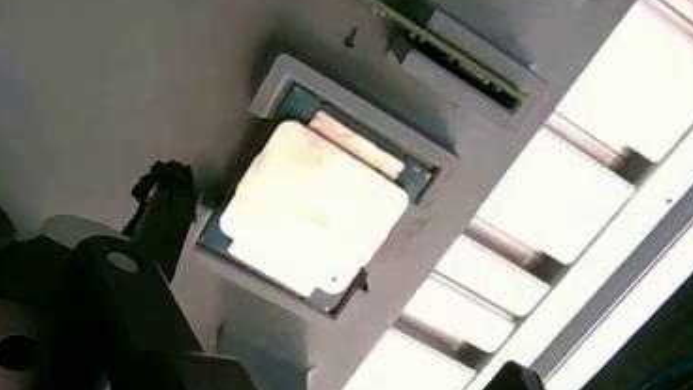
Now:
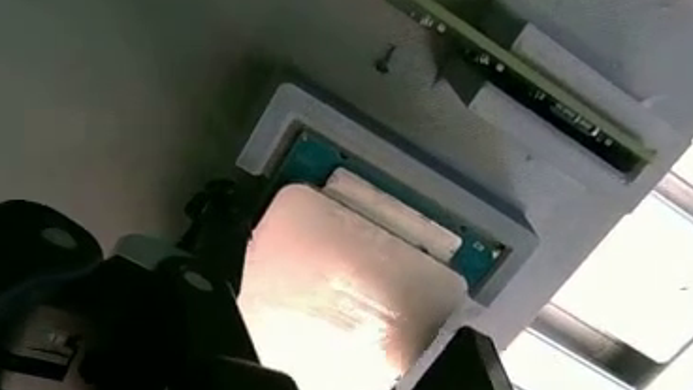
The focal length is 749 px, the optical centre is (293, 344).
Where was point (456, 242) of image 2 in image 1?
[400, 165]
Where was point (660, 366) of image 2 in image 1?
[566, 266]
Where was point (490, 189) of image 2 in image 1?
[427, 128]
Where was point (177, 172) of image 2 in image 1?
[208, 120]
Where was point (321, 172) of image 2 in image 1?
[307, 113]
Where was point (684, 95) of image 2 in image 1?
[559, 59]
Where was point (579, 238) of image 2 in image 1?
[493, 164]
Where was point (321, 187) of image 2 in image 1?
[306, 124]
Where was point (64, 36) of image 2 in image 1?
[131, 25]
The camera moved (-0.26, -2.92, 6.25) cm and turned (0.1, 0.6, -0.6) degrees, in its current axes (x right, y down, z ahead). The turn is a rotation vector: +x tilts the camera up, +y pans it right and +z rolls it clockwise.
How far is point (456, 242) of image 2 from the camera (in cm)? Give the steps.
In image 1: (400, 165)
Lens distortion: small
Corrected for the turn = (400, 165) rotated by (-0.1, -0.6, 0.6) degrees = (394, 168)
Shift in y = 168 - 242 = -74 px
Pixels from centre = 168 - 344 = -176 px
Depth = (focal length · move down - pixels from centre · move ahead) / shift = (749 · (-2.92) - (-176) · 6.25) / (-74) = (-2187.08 - (-1100)) / (-74) = -1087.08 / (-74) = 14.7 cm
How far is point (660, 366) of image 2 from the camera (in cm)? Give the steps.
In image 1: (566, 266)
Lens distortion: small
Corrected for the turn = (566, 266) rotated by (-0.1, -0.6, 0.6) degrees = (558, 270)
Shift in x = 558 - 660 = -102 px
Pixels from centre = 558 - 293 = 265 px
Depth = (focal length · move right - pixels from centre · move ahead) / shift = (749 · (-0.26) - 265 · 6.25) / (-102) = (-194.74 - 1656.25) / (-102) = -1850.99 / (-102) = 18.1 cm
